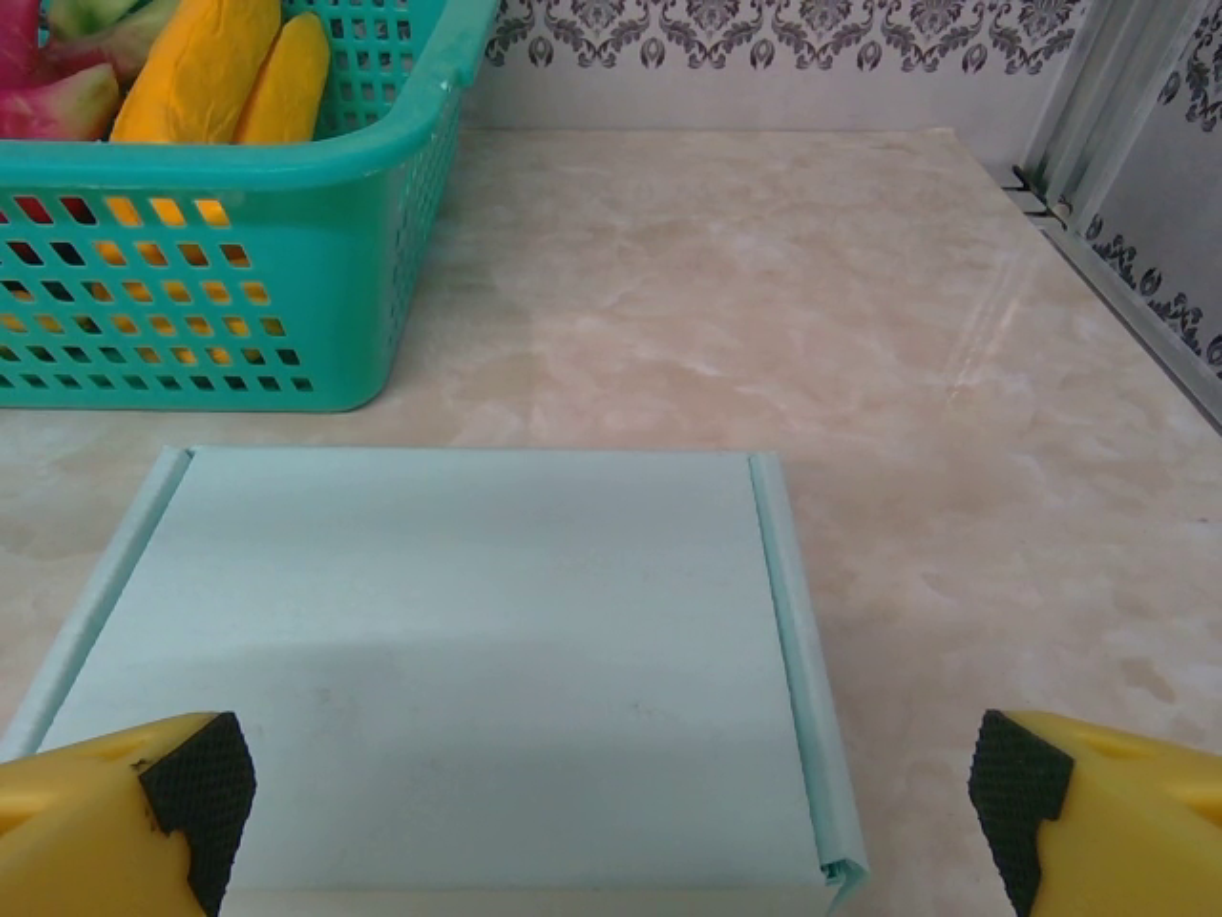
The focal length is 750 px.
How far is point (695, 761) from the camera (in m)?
0.14
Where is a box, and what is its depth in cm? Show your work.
Location: (440, 667)
Opposite edges: (35, 682), (827, 682)
Apparent size = 827 - 35 = 792 px
Physical size ≈ 15.4 cm
Depth = focal length · physical size / apparent size = 750 · 15.4 / 792 = 14.6 cm
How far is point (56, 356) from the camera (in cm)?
22.7
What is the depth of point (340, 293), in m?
0.21
